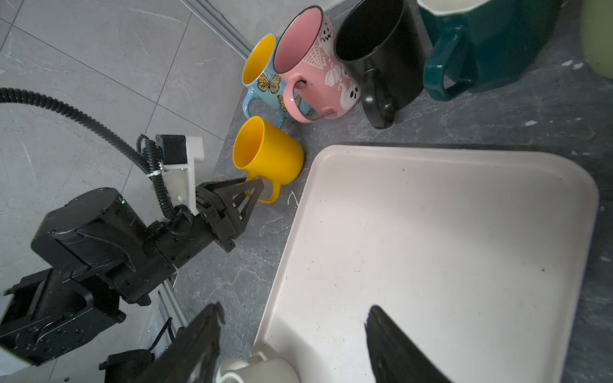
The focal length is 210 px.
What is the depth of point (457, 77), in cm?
20.4
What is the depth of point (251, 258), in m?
0.41
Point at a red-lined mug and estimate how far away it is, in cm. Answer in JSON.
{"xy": [307, 64], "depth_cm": 26.1}
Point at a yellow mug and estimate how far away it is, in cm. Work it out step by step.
Location: (267, 153)
Opposite edges: (238, 134), (290, 182)
Span in pixels = sqrt((290 - 238)^2 + (182 - 134)^2) = 71 px
Actual span: about 11.6 cm
Distance = focal length * actual span / span in pixels = 210 * 11.6 / 71 = 34.3 cm
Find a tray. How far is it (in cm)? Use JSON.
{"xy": [450, 237], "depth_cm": 20.6}
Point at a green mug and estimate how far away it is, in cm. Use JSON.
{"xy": [488, 36], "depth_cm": 15.7}
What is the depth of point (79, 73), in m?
0.48
